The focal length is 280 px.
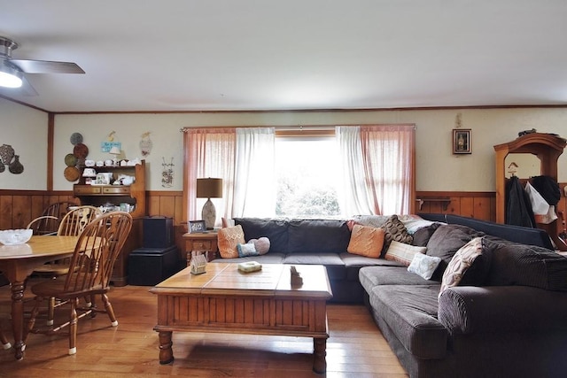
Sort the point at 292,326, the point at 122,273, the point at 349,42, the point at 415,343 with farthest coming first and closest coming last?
the point at 122,273 → the point at 349,42 → the point at 292,326 → the point at 415,343

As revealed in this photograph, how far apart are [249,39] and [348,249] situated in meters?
2.44

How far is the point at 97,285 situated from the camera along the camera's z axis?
2219 millimetres

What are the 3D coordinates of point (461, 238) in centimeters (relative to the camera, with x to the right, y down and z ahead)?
(144, 40, 227)

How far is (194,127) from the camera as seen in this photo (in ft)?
13.0

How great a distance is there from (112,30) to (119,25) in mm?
107

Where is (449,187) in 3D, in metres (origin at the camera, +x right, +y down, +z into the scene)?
(2.30, -0.02, 3.88)

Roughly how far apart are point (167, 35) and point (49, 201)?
11.6 feet

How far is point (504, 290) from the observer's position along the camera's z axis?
1585mm

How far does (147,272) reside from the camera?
3.55 m

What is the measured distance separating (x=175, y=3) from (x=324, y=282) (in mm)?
2121

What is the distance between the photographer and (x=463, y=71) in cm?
275

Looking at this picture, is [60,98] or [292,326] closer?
[292,326]

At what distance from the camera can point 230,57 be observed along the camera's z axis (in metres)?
2.49

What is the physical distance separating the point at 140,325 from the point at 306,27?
2814 millimetres

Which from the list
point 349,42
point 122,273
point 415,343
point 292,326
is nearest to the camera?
point 415,343

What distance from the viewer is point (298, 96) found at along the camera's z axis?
349cm

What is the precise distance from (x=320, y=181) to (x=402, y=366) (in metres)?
2.56

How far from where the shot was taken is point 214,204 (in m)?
3.98

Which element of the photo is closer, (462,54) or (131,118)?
(462,54)

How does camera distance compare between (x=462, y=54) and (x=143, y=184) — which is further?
(x=143, y=184)

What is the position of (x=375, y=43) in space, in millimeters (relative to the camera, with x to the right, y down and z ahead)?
(742, -1176, 2268)

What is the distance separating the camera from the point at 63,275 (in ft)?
8.39
